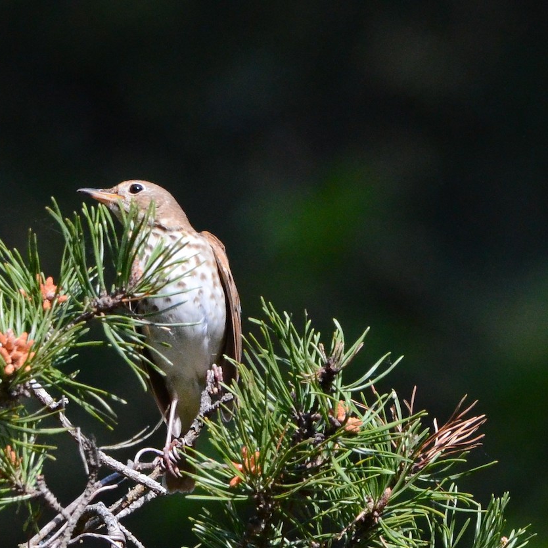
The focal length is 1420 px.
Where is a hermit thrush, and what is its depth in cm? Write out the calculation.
Pixel: (182, 313)
Endpoints: (161, 188), (192, 488)
Apparent size = sqrt((192 - 161)^2 + (488 - 188)^2) = 302 px
Physical size: about 14.5 cm
Distance from the camera = focal length * physical size / apparent size = 1420 * 14.5 / 302 = 68.2 cm
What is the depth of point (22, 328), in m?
0.418
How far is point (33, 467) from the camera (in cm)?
45.8
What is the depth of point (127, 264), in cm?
42.2
